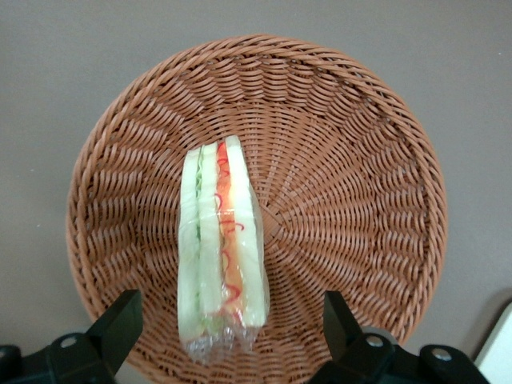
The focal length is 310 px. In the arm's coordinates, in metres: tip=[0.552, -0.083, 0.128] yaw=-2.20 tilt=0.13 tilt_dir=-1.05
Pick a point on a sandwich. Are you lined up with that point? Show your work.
Sandwich: pixel (220, 248)
Where the gripper would land: (235, 289)
Error right in the image ≈ -0.009 m
Error up in the image ≈ 0.021 m
Image right, in the arm's axes = (cos(yaw), sin(yaw)) = (cos(-2.20), sin(-2.20)) = (-0.589, -0.808)
Image up, in the arm's axes = (-sin(yaw), cos(yaw)) = (0.808, -0.589)
Move = error right * image right + error up * image up = -0.009 * (-0.589, -0.808) + 0.021 * (0.808, -0.589) = (0.022, -0.005) m
Target = tip + move = (0.552, -0.083) + (0.022, -0.005) = (0.574, -0.088) m
Length of the move = sqrt(0.022^2 + (-0.005)^2) = 0.023 m
Lined up (within 0.02 m)? 0.023 >= 0.02, so no
